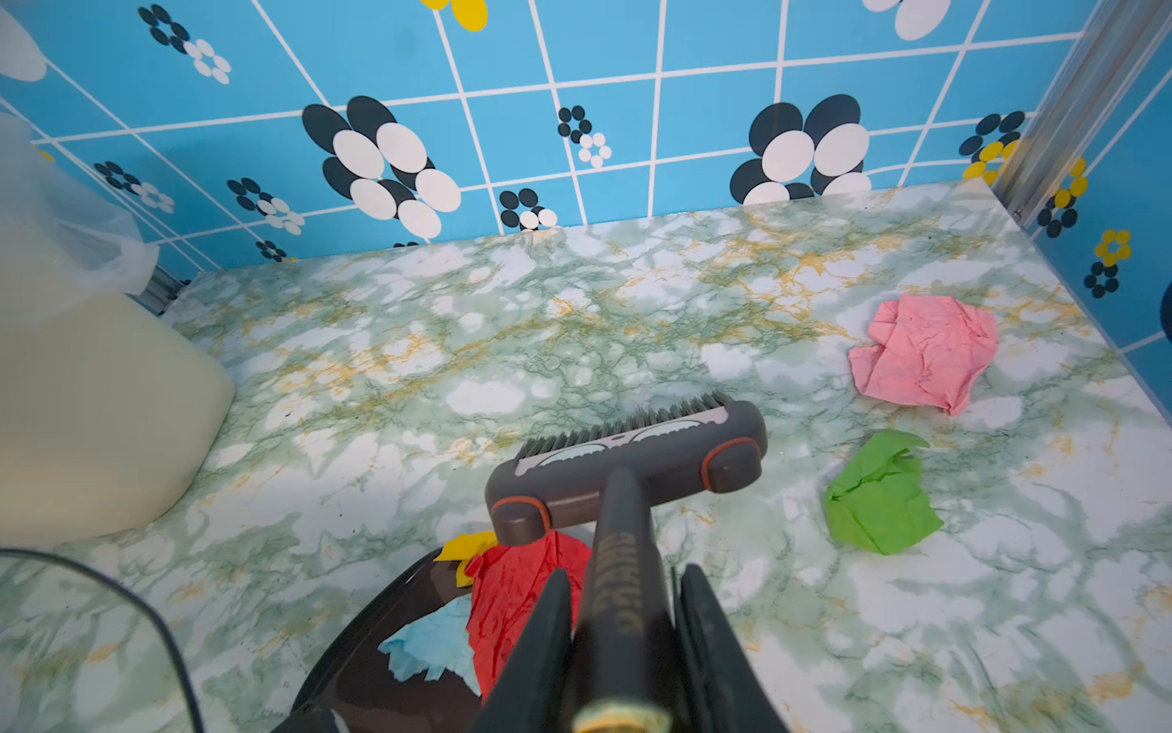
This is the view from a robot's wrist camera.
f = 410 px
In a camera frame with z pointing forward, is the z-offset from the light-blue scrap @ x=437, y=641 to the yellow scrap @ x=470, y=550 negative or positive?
Positive
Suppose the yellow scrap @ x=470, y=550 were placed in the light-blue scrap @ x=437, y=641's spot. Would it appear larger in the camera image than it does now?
Yes
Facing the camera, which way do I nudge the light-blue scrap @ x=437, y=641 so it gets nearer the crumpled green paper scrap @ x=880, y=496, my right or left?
Left
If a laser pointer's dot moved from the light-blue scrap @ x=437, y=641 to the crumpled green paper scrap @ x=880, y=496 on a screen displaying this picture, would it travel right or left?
Right
